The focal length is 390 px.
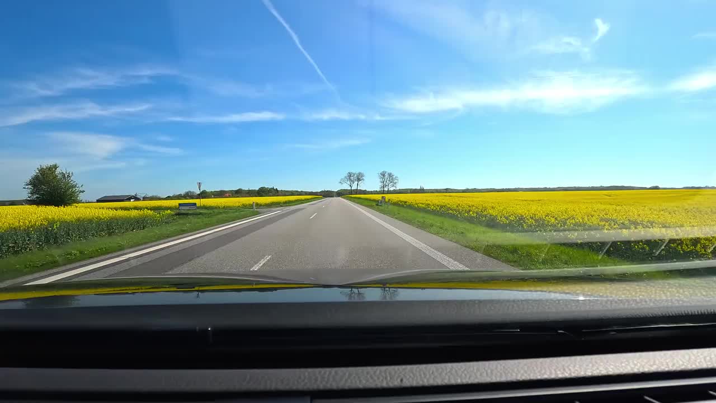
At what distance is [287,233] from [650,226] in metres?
10.7

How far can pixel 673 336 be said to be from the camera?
2.18 m

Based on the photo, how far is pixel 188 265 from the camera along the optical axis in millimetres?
7699

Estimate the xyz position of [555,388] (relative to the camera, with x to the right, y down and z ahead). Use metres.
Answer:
(0.88, 0.83, 1.73)

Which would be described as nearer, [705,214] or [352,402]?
[352,402]

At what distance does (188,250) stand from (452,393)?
9512 mm

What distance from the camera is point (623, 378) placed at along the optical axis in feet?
5.88

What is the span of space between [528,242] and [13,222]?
61.6 feet

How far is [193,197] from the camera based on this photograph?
77938 millimetres

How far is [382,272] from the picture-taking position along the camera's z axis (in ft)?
13.9

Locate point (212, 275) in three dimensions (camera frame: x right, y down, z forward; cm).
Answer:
(-154, 78, 414)

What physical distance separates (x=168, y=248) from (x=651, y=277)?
10598mm

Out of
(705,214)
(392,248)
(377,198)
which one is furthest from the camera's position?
(377,198)

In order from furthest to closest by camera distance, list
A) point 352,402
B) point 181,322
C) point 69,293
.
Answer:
point 69,293 → point 181,322 → point 352,402

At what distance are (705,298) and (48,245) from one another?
589 inches

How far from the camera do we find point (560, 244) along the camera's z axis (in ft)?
31.9

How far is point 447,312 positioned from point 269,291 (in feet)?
4.13

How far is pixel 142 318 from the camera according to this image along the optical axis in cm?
198

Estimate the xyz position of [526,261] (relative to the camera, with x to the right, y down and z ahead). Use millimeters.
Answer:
(3413, 1217, 7906)

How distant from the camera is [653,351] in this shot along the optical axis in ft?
6.84

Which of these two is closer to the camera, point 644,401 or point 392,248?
point 644,401

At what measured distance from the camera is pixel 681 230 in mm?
8328

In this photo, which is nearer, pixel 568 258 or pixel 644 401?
pixel 644 401
